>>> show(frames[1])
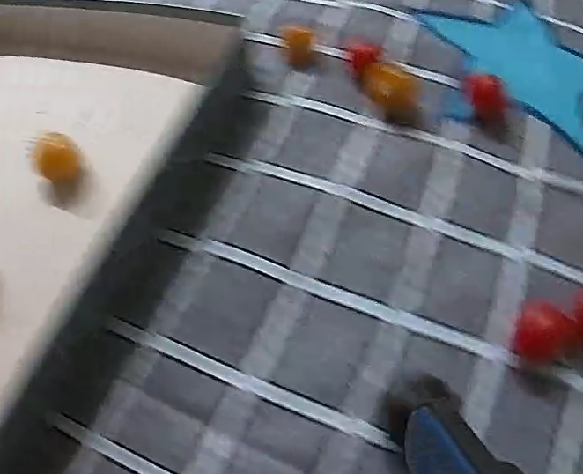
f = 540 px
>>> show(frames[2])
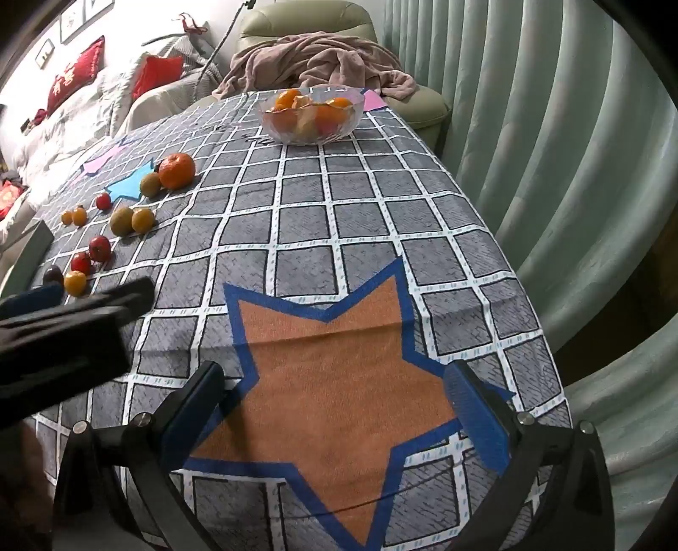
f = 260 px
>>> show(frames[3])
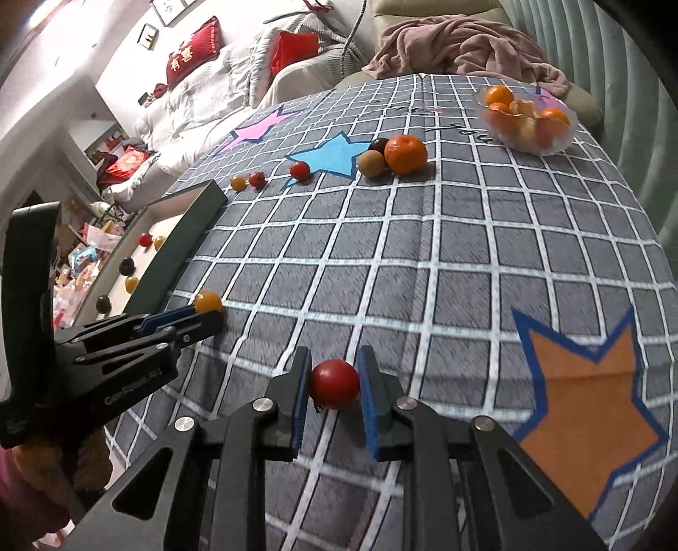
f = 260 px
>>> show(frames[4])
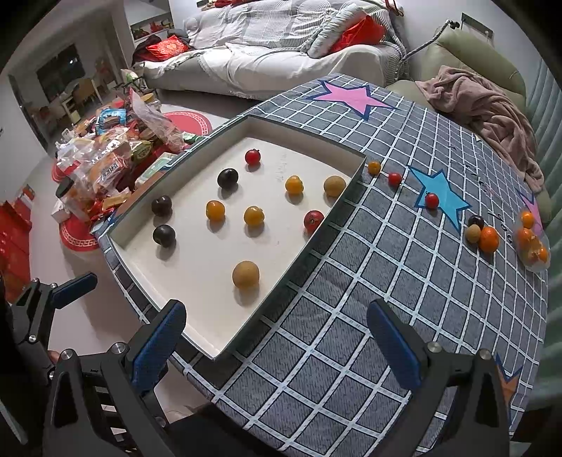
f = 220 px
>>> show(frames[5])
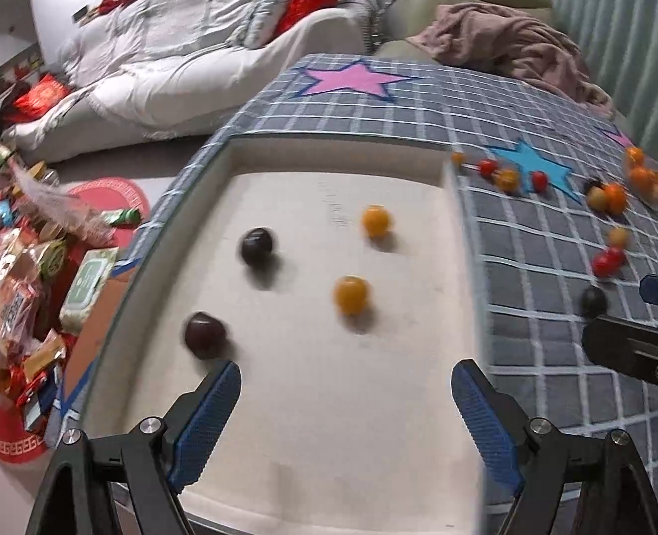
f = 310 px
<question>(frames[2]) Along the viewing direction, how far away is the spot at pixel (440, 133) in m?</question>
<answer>That's 0.775 meters.</answer>
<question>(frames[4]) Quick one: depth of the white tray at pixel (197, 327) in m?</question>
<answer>Depth: 0.190 meters.</answer>
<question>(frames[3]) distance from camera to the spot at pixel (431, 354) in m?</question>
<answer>0.126 meters from the camera.</answer>
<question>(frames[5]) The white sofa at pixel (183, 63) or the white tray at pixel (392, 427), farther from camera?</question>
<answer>I think the white sofa.</answer>
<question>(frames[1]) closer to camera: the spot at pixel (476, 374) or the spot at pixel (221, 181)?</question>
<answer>the spot at pixel (476, 374)</answer>
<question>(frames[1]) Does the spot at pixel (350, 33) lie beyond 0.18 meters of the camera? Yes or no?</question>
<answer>Yes.</answer>
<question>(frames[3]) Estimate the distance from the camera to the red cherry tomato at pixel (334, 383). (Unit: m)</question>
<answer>Roughly 0.101 meters from the viewpoint.</answer>
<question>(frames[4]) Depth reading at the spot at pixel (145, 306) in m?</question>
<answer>Around 0.199 meters.</answer>
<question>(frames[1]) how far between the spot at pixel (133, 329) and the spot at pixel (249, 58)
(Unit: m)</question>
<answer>My estimate is 0.137 meters.</answer>
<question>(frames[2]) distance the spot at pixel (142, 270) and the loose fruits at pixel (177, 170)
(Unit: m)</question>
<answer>My estimate is 0.110 meters.</answer>
